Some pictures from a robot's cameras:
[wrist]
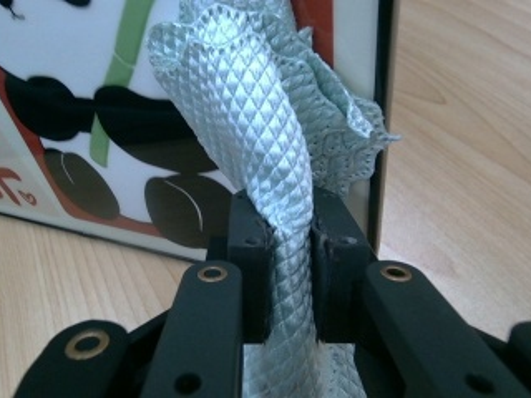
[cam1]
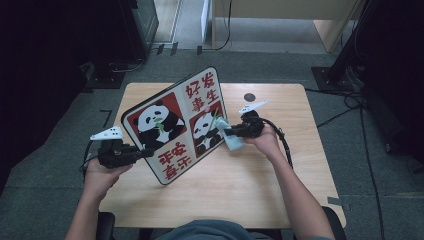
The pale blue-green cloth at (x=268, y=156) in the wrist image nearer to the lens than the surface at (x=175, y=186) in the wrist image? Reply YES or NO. YES.
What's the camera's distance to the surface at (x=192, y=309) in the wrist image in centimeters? 6.0
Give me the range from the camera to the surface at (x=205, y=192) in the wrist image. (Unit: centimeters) 13.1
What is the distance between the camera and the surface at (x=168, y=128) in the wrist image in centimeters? 11.1
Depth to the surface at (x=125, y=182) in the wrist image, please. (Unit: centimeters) 15.1
